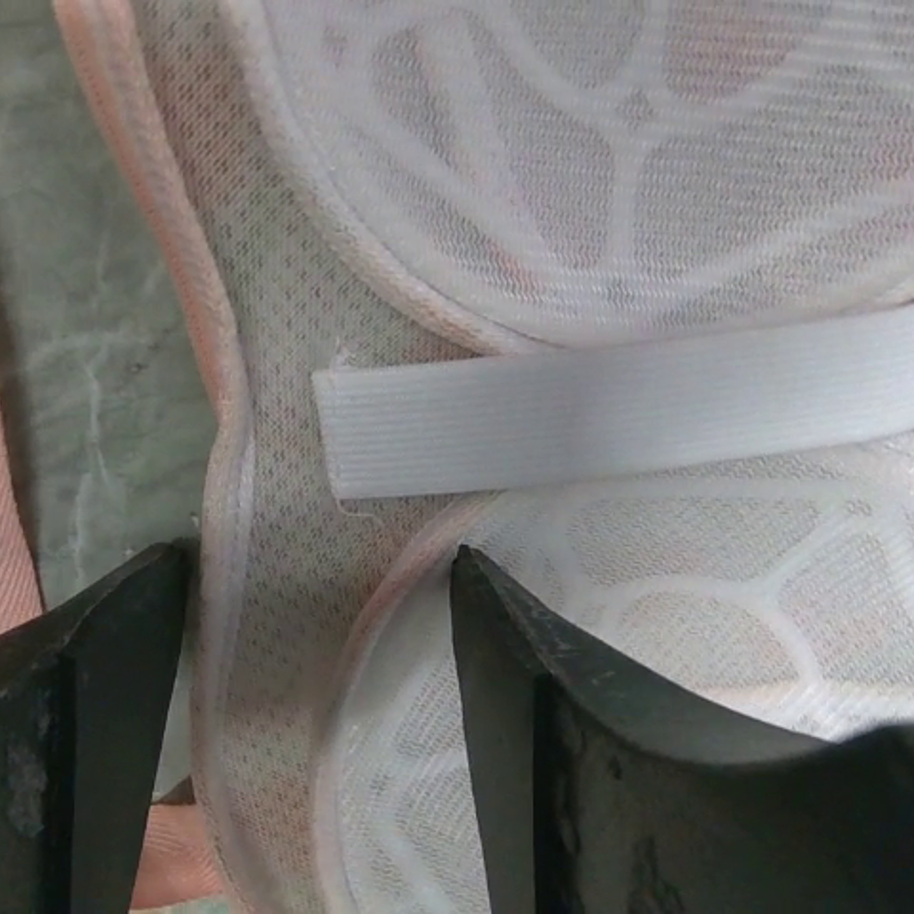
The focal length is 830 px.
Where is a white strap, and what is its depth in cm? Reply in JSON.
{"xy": [494, 423], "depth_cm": 13.4}
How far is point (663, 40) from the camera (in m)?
0.13
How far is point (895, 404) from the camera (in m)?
0.14
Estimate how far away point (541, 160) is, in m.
0.13
